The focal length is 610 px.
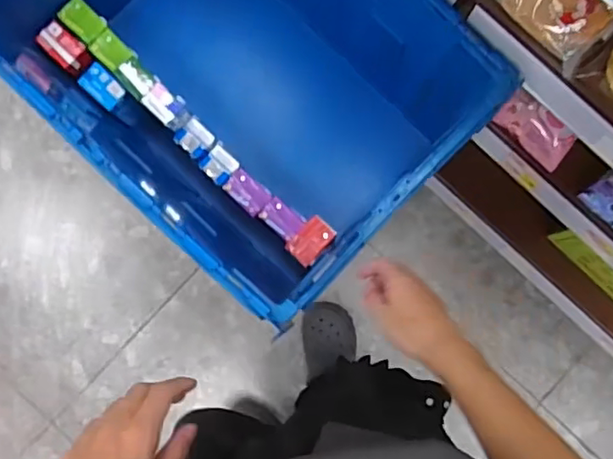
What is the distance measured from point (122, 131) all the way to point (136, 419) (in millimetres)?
590

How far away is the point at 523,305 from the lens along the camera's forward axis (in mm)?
1361

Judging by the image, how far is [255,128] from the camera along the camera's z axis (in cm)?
103.6

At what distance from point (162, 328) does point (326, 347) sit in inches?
15.76

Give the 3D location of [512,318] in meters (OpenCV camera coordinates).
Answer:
(0.475, 0.207, 1.365)

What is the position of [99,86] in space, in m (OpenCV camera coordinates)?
(-0.292, -0.202, 0.920)

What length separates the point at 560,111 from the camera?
737mm

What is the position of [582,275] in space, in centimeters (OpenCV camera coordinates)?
(57.7, 9.7, 123.0)

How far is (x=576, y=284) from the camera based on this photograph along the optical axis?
126.0cm

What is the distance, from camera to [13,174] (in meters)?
1.529

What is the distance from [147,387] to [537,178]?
27.74 inches

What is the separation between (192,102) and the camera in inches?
40.32

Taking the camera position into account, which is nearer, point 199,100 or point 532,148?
point 532,148

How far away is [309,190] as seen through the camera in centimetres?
104.3

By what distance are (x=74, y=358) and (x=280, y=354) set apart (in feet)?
1.595

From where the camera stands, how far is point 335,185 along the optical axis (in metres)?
1.028

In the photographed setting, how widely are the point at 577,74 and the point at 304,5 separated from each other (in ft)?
1.480

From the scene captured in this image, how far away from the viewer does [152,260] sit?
4.884ft

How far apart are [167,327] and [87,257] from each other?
25.0 cm
